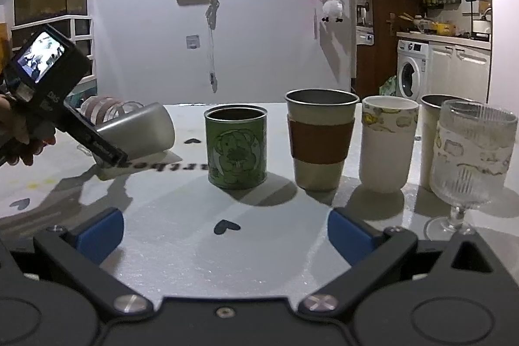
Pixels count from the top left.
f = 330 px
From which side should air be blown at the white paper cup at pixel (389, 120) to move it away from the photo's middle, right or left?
Left.
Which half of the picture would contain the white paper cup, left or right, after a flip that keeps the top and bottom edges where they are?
Left.
